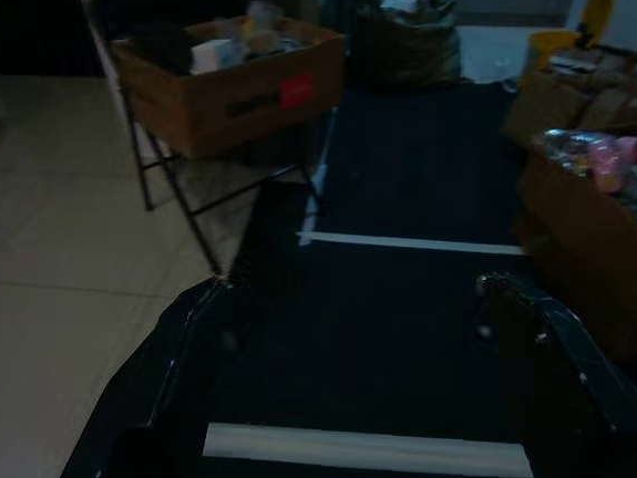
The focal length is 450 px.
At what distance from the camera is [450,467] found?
2.723 feet

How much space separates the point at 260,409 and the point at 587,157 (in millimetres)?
870

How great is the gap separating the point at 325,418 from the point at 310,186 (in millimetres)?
702

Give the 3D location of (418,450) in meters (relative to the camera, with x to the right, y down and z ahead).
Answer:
(0.188, 0.400, 0.856)

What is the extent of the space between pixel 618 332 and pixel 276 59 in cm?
91.5

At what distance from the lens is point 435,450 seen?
2.796 ft

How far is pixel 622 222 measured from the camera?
886 millimetres

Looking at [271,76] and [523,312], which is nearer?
[523,312]

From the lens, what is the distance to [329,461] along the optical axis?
849 mm

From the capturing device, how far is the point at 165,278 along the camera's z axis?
4.008 ft

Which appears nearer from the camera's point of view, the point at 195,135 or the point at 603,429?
the point at 603,429

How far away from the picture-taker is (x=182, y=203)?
1142mm

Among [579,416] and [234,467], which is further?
[234,467]

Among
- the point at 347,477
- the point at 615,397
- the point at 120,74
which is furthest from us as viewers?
the point at 120,74

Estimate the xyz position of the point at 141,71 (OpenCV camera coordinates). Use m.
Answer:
(-0.364, -0.345, 0.932)

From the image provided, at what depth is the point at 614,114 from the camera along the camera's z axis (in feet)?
4.176

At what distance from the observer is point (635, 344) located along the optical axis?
3.029 ft

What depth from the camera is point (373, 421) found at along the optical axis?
89.9 cm

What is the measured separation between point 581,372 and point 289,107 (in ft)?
3.332

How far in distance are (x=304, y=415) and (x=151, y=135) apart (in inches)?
28.13

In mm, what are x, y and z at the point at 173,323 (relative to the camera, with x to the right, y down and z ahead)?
(-27, 16, 86)

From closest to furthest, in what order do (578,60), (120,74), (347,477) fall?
(347,477) < (120,74) < (578,60)
